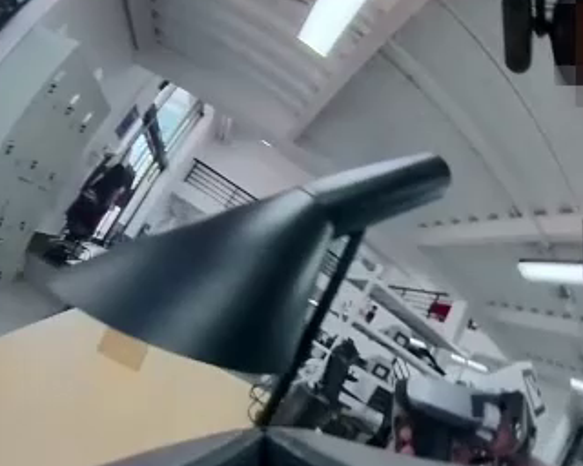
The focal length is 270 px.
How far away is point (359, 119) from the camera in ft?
7.912

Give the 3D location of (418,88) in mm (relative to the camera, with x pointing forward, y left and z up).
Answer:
(1845, -890, 1037)

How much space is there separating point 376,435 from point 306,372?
91.6cm

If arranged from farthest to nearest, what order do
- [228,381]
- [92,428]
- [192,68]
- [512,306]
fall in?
1. [512,306]
2. [192,68]
3. [228,381]
4. [92,428]

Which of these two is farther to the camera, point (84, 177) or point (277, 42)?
point (84, 177)

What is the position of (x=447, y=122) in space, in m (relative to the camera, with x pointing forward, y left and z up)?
(1.946, -1.153, 0.847)

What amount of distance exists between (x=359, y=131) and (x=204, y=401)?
2524 mm

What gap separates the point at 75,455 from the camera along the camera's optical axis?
0.216 metres

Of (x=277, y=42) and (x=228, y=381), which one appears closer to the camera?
(x=228, y=381)

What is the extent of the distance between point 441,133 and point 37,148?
9.458ft

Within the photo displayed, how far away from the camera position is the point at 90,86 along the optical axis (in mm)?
1627

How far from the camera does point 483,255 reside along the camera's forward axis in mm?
2959

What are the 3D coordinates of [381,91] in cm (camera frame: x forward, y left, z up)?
(204.3, -68.9, 108.4)

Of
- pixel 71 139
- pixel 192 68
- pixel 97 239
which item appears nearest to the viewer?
pixel 71 139

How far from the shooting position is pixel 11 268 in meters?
1.566

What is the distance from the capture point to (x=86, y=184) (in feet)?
8.398

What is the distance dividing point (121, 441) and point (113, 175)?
289.9 centimetres

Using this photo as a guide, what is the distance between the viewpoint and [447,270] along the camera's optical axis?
3.556 meters

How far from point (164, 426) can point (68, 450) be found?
0.220 meters

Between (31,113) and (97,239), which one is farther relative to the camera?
(97,239)

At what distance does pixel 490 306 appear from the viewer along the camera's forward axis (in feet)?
12.045

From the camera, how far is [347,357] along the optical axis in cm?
201.6

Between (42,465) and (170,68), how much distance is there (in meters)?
3.348
